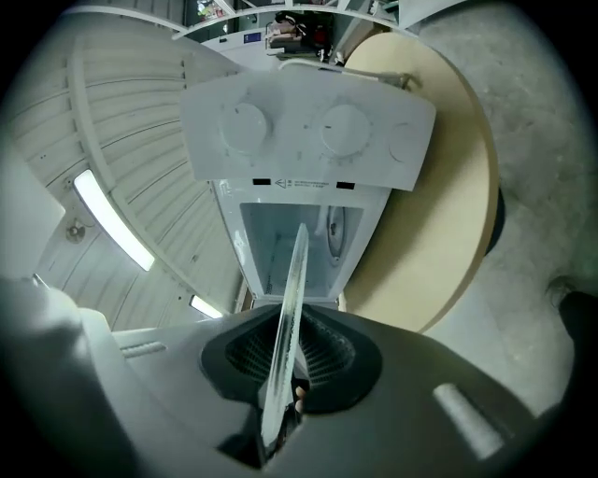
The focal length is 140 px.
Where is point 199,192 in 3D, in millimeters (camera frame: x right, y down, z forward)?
(-2130, -990, 2638)

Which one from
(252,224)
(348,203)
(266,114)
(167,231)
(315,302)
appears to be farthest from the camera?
(167,231)

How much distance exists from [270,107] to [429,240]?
7.82 inches

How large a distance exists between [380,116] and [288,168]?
0.330ft

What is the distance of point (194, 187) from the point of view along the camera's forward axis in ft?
8.04

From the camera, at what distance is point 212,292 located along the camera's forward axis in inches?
129.81

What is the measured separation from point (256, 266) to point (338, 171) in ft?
0.87

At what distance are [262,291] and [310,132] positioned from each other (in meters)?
0.38

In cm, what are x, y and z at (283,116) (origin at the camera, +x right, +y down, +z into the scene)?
(-1.2, -10.4, 9.8)

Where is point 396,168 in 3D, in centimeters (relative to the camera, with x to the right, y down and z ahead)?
(10.4, -7.4, 12.3)

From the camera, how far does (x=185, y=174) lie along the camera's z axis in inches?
83.18

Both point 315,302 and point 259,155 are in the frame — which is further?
point 315,302

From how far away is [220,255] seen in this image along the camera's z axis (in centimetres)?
377.8

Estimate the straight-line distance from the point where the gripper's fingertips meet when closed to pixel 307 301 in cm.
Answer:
32.5

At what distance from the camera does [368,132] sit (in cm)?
10.2

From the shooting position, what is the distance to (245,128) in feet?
0.34

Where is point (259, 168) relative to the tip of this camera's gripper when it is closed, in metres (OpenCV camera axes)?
(-0.034, -0.127, 0.032)

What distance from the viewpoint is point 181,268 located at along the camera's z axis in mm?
2231

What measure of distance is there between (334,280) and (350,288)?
0.156 ft

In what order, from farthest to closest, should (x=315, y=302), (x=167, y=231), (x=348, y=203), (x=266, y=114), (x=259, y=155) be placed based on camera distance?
(x=167, y=231) > (x=315, y=302) > (x=348, y=203) > (x=259, y=155) > (x=266, y=114)

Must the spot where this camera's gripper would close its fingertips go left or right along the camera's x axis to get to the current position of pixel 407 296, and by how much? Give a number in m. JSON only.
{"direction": "right", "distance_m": 0.145}

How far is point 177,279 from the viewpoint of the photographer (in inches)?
80.94

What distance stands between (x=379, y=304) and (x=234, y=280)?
17.294 feet

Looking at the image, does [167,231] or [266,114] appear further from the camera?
[167,231]

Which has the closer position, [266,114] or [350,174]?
[266,114]

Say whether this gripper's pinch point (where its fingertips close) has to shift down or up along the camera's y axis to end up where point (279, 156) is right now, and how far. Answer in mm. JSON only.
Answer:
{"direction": "up", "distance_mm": 134}

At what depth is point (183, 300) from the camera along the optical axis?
221.1cm
